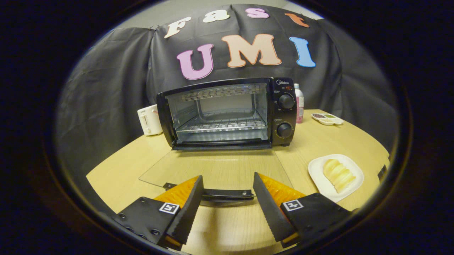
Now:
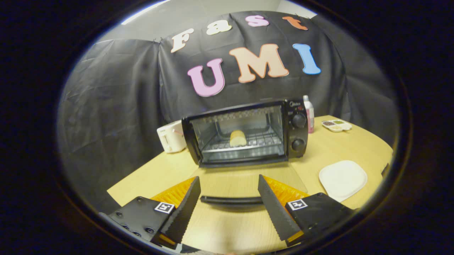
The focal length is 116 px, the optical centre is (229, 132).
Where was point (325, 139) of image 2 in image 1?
[314, 130]
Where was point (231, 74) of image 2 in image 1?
[221, 59]
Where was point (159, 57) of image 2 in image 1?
[152, 43]
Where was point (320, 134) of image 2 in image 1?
[309, 125]
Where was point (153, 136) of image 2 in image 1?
[135, 119]
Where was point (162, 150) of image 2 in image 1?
[142, 133]
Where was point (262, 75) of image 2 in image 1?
[253, 62]
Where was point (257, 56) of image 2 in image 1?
[250, 44]
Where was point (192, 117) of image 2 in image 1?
[168, 91]
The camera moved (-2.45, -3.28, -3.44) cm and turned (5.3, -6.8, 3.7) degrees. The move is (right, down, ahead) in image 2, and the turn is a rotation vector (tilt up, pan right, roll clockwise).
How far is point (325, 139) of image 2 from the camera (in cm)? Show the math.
Match in image 1: (314, 130)
Lens distortion: too large to triangulate
Estimated depth ~ 37.2 cm
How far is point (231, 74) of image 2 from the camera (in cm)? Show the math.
Match in image 1: (221, 59)
Lens distortion: too large to triangulate
Estimated depth ~ 69.7 cm
